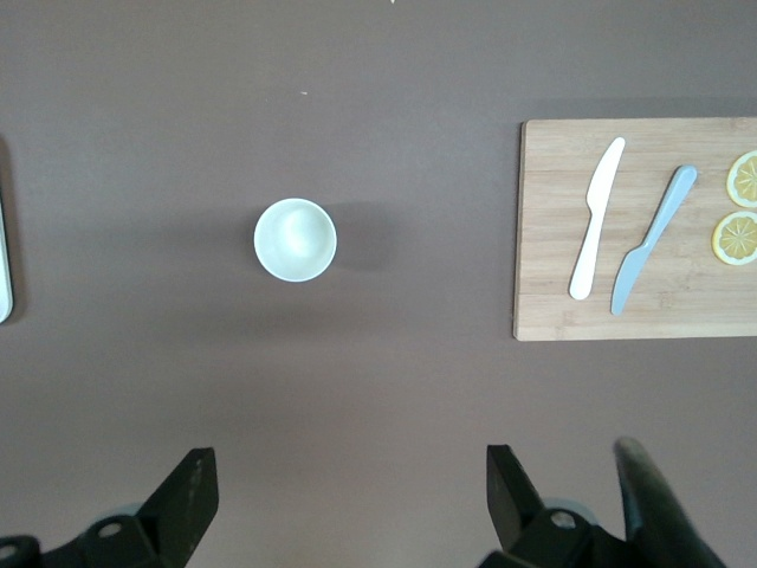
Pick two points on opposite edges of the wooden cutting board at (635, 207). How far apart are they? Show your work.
Real size ≈ 23.6 cm
Edges: (635, 120), (635, 337)
Size in the image = 337 - 120 = 217 px
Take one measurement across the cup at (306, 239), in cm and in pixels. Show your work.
Real size ≈ 8.1 cm
Edges: (253, 239), (336, 239)
Size in the image = 336 - 253 = 83 px
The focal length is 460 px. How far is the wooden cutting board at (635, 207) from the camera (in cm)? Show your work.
Distance = focal length · real size / size in the image = 460 · 23.6 / 217 = 50.0 cm
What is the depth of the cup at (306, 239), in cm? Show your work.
Distance = focal length · real size / size in the image = 460 · 8.1 / 83 = 44.9 cm
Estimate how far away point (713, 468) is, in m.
0.561
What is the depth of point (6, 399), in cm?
53.0
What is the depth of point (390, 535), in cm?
57.3
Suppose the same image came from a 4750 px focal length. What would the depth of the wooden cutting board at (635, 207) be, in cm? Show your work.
Distance = focal length · real size / size in the image = 4750 · 23.6 / 217 = 516.6 cm
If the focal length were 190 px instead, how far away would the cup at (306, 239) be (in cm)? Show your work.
Distance = focal length · real size / size in the image = 190 · 8.1 / 83 = 18.5 cm
